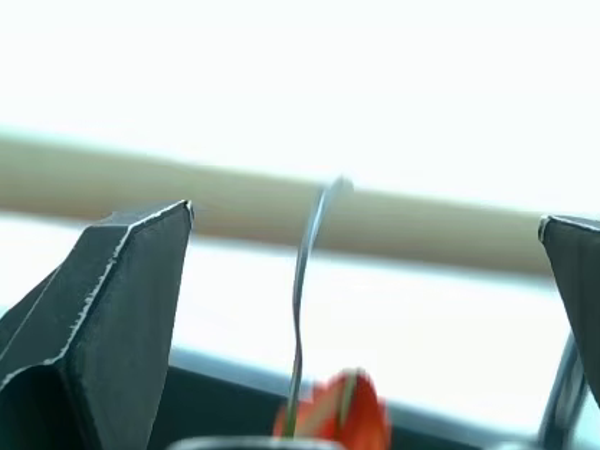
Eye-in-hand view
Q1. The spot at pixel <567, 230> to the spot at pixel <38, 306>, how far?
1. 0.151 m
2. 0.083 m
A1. 2

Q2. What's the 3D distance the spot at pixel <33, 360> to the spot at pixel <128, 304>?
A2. 0.015 m

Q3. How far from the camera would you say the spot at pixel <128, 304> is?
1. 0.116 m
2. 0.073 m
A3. 2

